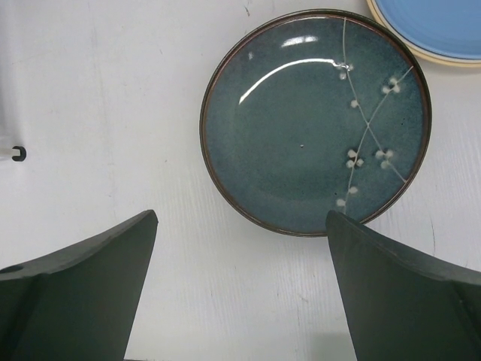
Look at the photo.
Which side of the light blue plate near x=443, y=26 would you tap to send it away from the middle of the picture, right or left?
left
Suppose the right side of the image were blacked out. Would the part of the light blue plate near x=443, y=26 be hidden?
yes
